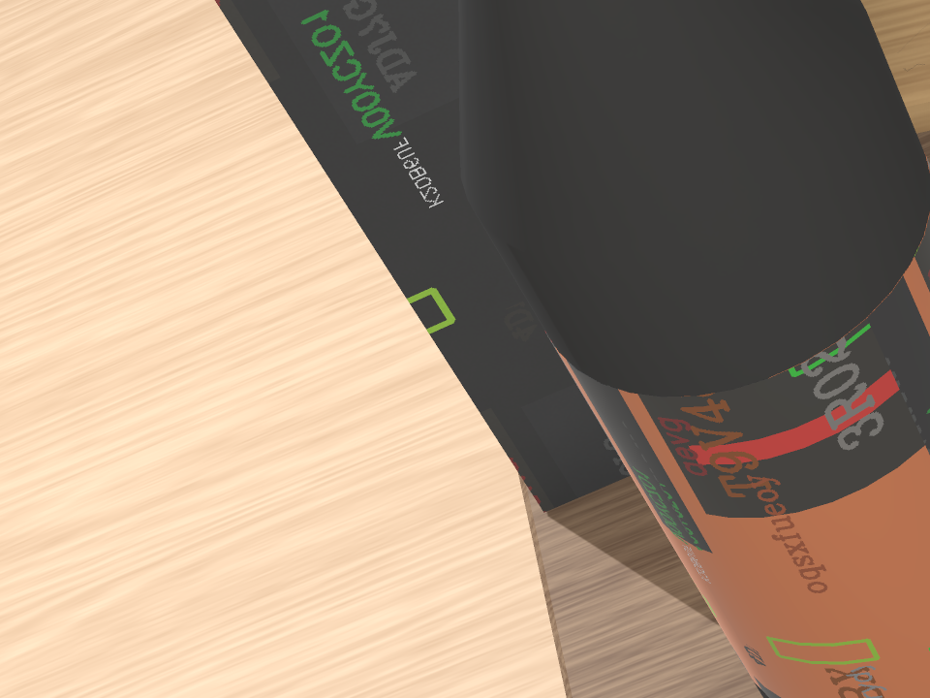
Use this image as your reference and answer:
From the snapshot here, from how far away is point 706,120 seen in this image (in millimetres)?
405

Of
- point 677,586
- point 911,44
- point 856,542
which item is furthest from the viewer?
point 911,44

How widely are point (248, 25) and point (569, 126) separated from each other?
14.2 cm

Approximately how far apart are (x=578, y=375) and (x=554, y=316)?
2.0cm

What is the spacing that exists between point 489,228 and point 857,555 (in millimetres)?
97

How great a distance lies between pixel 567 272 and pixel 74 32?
72.59 inches

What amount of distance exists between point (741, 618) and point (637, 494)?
0.139 m

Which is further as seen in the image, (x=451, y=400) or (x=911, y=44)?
(x=451, y=400)

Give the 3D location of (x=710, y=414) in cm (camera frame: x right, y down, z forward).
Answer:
(4.3, 1.1, 44.2)

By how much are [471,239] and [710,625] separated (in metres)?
0.109

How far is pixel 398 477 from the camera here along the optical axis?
168.5 centimetres

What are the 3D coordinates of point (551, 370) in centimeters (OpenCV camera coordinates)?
(2.1, 0.5, 61.2)

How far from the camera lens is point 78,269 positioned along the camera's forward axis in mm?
1983

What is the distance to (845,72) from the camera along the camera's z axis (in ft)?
1.365

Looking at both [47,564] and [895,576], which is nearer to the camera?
[895,576]

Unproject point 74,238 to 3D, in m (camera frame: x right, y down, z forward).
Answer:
(-0.311, -0.088, 2.013)

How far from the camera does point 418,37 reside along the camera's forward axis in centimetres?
54.0

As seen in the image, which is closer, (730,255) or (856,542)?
(730,255)

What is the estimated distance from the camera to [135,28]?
217.7 centimetres

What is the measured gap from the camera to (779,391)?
17.21 inches

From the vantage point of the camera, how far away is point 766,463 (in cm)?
45.1

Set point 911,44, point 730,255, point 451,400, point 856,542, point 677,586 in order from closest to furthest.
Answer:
point 730,255 → point 856,542 → point 677,586 → point 911,44 → point 451,400

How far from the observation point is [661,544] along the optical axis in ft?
2.043
